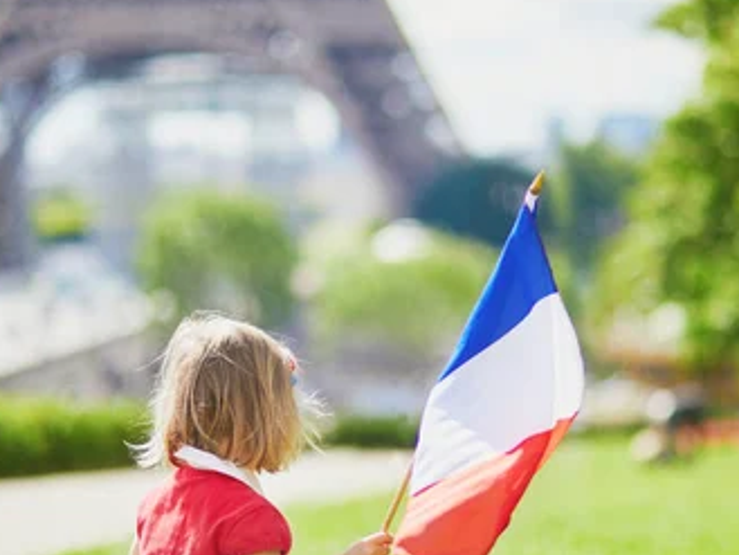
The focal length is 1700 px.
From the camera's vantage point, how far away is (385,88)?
47.2 meters

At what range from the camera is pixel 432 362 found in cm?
5591

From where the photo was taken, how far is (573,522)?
42.6 feet

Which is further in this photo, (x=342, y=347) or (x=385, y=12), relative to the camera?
(x=342, y=347)

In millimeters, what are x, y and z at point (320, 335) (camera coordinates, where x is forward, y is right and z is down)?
(55313, -1605, 1897)

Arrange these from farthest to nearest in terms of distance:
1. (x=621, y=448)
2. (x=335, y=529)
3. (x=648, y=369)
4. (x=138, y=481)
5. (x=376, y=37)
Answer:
(x=648, y=369), (x=376, y=37), (x=621, y=448), (x=138, y=481), (x=335, y=529)

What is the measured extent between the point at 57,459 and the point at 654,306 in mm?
13228

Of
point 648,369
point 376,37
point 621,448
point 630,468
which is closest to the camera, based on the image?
point 630,468

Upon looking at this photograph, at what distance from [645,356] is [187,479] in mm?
45680

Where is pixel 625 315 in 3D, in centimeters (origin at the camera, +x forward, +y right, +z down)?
(5098, 766, 114)

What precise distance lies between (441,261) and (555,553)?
41433 mm

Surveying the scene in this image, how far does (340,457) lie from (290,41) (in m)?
20.9

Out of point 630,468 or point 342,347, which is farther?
point 342,347

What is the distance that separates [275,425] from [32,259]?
218ft

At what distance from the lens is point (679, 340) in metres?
31.9

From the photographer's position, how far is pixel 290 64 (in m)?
47.2

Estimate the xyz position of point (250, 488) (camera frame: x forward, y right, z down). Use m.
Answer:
(3.92, -0.27, 0.49)

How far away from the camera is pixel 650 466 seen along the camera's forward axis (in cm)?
2396

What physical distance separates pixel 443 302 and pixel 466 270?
1.18m

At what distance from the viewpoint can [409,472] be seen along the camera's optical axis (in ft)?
13.1

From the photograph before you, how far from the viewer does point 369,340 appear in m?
54.2

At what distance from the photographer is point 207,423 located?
3.95 meters
